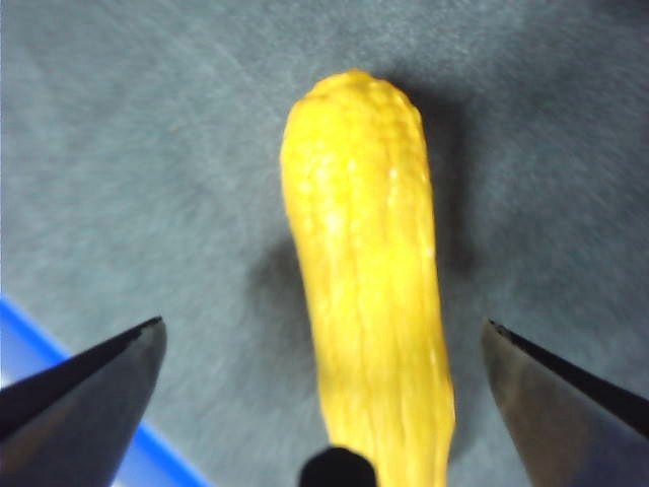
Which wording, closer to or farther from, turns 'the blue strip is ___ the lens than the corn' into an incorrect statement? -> closer to
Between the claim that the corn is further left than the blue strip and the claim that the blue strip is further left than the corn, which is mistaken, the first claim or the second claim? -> the first claim
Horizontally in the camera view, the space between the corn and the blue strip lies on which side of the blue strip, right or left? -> right
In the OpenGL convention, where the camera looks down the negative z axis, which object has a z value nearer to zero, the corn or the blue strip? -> the corn
